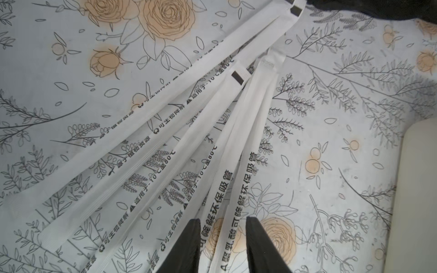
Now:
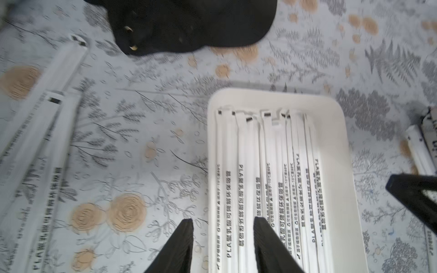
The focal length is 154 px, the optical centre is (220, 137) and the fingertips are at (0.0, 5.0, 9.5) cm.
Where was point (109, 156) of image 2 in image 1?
[260, 157]
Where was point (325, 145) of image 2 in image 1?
out of view
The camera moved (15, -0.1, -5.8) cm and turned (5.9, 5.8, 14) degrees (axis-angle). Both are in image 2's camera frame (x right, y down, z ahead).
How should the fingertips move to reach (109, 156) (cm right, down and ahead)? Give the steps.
In image 1: (260, 157)
Lens distortion: small
Without the rotation = (260, 157) rotated by (-5.9, -5.8, -14) degrees = (250, 164)
Shift in x = 250 - 109 = 141 px
Pixels from centre = 250 - 220 = 30 px
Depth = (focal length * move right - pixels from centre * move ahead) / shift = (154 * 15 - 30 * (-5.8)) / 141 = (2310 - (-174)) / 141 = 2484 / 141 = 17.6 cm
Right of the camera = (x - centre x) * depth / focal length = (109 - 220) * 17.6 / 154 = -12.7 cm
Down from the camera = (y - centre y) * depth / focal length = (156 - 137) * 17.6 / 154 = 2.2 cm
From the fingertips = (right, down, depth) - fingertips = (-12.7, 2.2, 17.6) - (0.0, 5.0, 9.5) = (-12.7, -2.8, 8.1) cm
Between the fingers? no
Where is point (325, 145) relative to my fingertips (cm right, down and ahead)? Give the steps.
In image 1: out of view, so can't triangulate
Depth: about 22.6 cm
Right of the camera = (x - centre x) * depth / focal length = (325 - 220) * 22.6 / 154 = 15.4 cm
Down from the camera = (y - centre y) * depth / focal length = (145 - 137) * 22.6 / 154 = 1.2 cm
From the fingertips = (right, down, depth) - fingertips = (15.4, 1.2, 22.6) - (0.0, 5.0, 9.5) = (15.4, -3.8, 13.1) cm
Between the fingers? no
